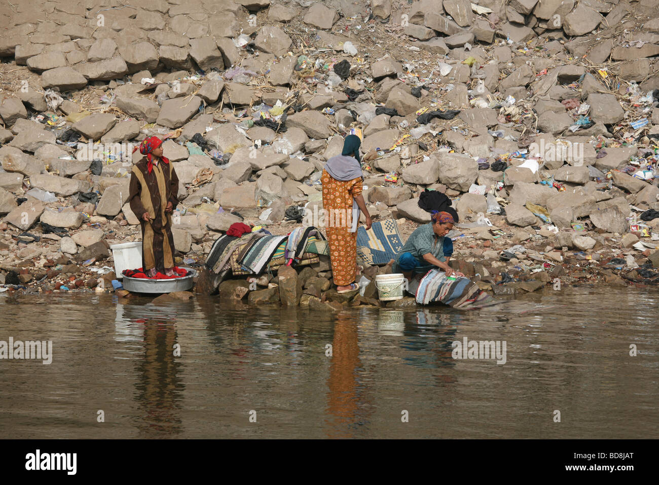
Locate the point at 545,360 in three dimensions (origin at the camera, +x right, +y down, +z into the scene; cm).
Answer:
(164, 90, 518)

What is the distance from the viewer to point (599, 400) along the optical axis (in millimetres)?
4203

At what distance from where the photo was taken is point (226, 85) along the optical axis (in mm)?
14812

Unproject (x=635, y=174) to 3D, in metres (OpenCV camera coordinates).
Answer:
(5.42, -1.20, 12.04)

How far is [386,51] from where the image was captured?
16.3 meters

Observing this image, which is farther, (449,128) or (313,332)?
(449,128)

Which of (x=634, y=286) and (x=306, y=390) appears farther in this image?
(x=634, y=286)

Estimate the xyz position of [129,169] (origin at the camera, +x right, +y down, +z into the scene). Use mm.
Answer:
(-3674, -1336, 12492)

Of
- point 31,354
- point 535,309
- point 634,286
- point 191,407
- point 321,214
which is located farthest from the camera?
point 321,214

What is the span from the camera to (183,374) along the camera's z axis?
482 cm

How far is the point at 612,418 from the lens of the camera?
3.87 m

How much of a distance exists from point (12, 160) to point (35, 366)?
8251 mm

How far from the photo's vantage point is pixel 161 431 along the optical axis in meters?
3.69

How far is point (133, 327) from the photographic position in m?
6.47

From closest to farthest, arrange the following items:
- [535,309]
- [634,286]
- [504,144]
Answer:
[535,309], [634,286], [504,144]

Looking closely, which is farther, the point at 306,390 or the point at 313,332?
the point at 313,332

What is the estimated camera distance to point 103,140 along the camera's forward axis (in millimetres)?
13453

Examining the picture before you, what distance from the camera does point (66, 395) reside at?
4340 millimetres

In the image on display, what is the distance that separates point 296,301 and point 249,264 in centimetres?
80

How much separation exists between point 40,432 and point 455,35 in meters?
15.2

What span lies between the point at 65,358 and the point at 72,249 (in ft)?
15.9

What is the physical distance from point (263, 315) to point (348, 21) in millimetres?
11953
